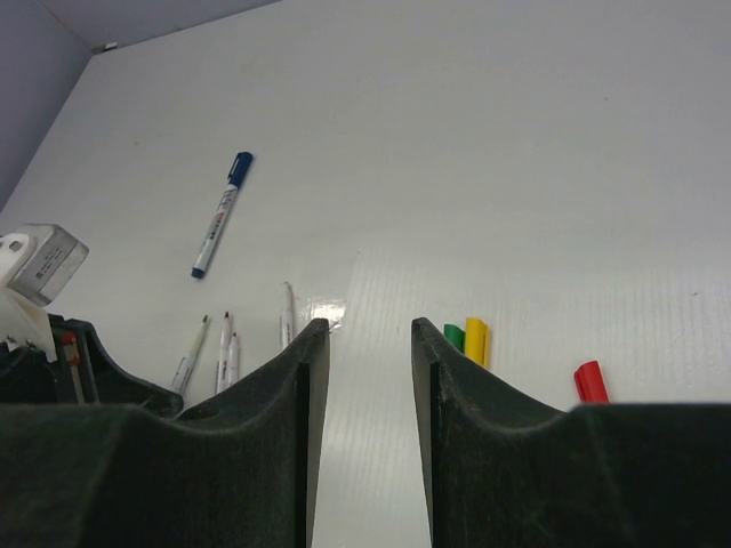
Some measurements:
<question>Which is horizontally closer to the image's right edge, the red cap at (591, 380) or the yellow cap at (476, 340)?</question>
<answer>The red cap</answer>
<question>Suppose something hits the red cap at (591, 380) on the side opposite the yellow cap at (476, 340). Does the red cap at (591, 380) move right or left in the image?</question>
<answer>Left</answer>
